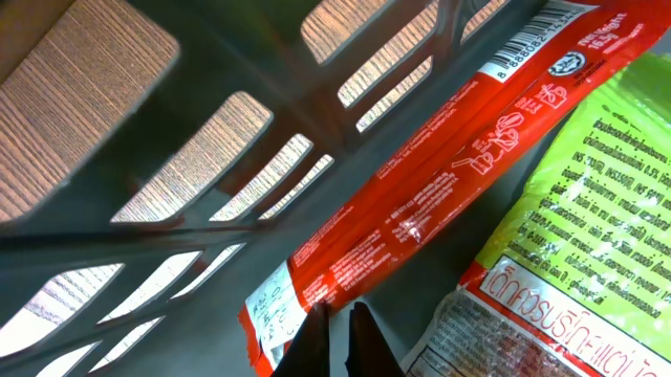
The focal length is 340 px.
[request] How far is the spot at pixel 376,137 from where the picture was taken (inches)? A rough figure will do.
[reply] Approximately 5 in.
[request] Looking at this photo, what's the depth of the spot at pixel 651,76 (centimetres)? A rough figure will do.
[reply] Its depth is about 8 cm.
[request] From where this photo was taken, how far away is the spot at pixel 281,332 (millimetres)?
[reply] Estimated at 102 mm.
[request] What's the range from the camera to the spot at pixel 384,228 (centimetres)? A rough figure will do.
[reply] Looks like 9 cm.
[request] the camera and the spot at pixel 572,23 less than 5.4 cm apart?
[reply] no
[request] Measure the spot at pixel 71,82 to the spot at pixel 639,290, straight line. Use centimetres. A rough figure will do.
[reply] That's roughly 22 cm.
